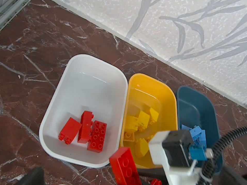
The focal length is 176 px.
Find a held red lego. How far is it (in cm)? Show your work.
Pixel: (125, 169)
Edge pixels: (114, 173), (136, 166)
Size in pixels = √((136 - 114)² + (173 - 166)²) = 23 px
Real size ≈ 3.6 cm
Distance = focal length × real size / size in pixels = 176 × 3.6 / 23 = 27.5 cm
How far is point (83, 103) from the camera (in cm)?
46.1
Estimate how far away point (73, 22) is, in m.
0.59
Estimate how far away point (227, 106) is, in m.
0.78
